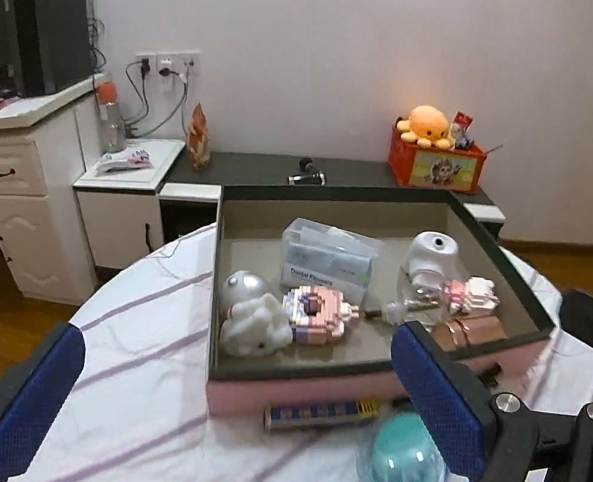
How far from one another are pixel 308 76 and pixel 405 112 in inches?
15.84

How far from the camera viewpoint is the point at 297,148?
55.22 inches

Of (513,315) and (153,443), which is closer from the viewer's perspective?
(153,443)

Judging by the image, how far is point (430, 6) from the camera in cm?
109.5

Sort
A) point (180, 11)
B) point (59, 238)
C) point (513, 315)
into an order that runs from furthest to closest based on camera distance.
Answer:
point (180, 11)
point (59, 238)
point (513, 315)

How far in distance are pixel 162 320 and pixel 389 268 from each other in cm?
23.7

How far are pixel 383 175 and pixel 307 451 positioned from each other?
3.983 feet

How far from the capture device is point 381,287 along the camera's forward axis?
364 mm

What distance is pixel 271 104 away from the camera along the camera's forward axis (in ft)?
4.273

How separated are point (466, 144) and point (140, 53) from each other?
1272 mm

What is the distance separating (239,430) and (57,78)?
1.182 metres

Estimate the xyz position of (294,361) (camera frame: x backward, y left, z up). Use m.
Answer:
(-0.280, 0.000, -0.094)

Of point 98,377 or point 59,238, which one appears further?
point 59,238

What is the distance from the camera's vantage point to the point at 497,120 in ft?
4.417

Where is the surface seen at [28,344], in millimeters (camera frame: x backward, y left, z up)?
(-991, 899, -378)

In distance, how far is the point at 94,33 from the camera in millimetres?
1086

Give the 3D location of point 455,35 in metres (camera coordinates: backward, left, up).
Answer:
(-1.155, -0.639, 0.749)

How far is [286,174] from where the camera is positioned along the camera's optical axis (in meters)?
1.264

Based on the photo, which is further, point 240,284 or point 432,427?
point 240,284

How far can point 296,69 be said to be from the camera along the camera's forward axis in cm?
123.2

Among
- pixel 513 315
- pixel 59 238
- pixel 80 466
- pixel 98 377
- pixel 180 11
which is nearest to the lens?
pixel 80 466

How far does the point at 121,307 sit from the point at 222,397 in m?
0.145

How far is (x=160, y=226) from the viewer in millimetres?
1143
